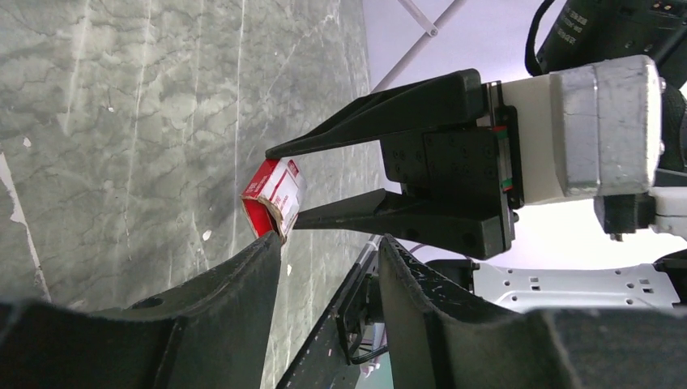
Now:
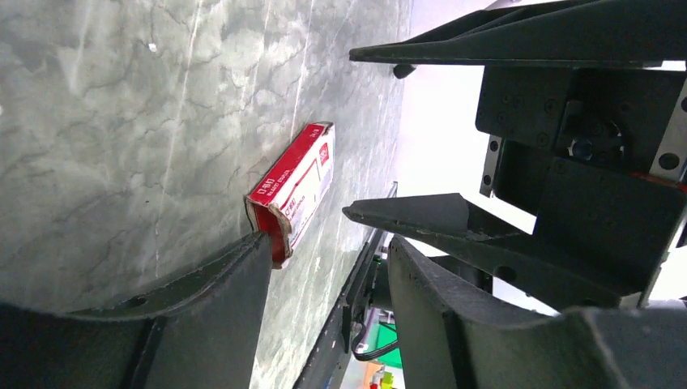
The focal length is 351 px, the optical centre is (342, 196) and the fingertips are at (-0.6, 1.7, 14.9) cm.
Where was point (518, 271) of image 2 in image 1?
[418, 230]
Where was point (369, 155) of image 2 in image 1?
[339, 182]
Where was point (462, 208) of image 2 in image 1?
[380, 196]
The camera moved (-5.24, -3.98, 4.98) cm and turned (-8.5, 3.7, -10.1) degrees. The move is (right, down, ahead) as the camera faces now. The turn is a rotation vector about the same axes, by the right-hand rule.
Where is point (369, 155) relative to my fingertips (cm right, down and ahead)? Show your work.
In image 1: (339, 182)
Lens distortion: small
Without the rotation = (339, 182) rotated by (8.5, -3.7, 10.1) degrees = (323, 127)
Parallax in x = 323 − 369 = -46 px
Pixels from centre = 323 − 342 = -19 px
Depth = (focal length × move right − pixels from centre × move ahead) ÷ parallax = (351 × (-5.24) − (-19) × 4.98) ÷ (-46) = (-1839.24 − (-94.62)) ÷ (-46) = -1744.62 ÷ (-46) = 37.9 cm
Right of the camera = (x − centre x) × depth ÷ focal length = (369 − 342) × 37.9 ÷ 351 = 2.9 cm
Down from the camera = (y − centre y) × depth ÷ focal length = (155 − 196) × 37.9 ÷ 351 = -4.4 cm
From the fingertips = (right, down, depth) − fingertips = (2.9, -4.4, 37.9) − (-0.6, 1.7, 14.9) = (3.5, -6.1, 23.0) cm
Between the fingers? no
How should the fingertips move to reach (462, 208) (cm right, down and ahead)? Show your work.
In image 1: (380, 196)
Lens distortion: small
Without the rotation = (380, 196) rotated by (8.5, -3.7, 10.1) degrees = (362, 149)
Parallax in x = 362 − 462 = -100 px
Pixels from centre = 362 − 342 = 20 px
Depth = (focal length × move right − pixels from centre × move ahead) ÷ parallax = (351 × (-5.24) − 20 × 4.98) ÷ (-100) = (-1839.24 − 99.6) ÷ (-100) = -1938.84 ÷ (-100) = 19.4 cm
Right of the camera = (x − centre x) × depth ÷ focal length = (462 − 342) × 19.4 ÷ 351 = 6.6 cm
Down from the camera = (y − centre y) × depth ÷ focal length = (208 − 196) × 19.4 ÷ 351 = 0.7 cm
From the fingertips = (right, down, depth) − fingertips = (6.6, 0.7, 19.4) − (-0.6, 1.7, 14.9) = (7.2, -1.0, 4.5) cm
Between the fingers? no
